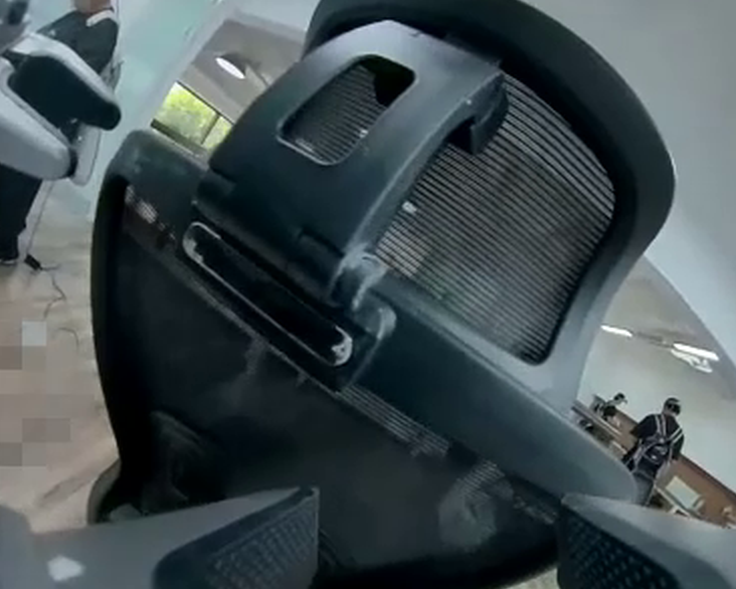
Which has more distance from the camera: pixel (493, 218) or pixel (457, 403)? pixel (493, 218)
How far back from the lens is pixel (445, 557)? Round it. Roughly 15 centimetres.
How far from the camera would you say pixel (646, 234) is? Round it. The camera is 13 centimetres from pixel (646, 234).
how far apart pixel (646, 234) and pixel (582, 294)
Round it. Roughly 5 centimetres.
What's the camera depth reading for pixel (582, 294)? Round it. Maybe 16 centimetres.
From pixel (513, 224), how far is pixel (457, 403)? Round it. approx 10 centimetres
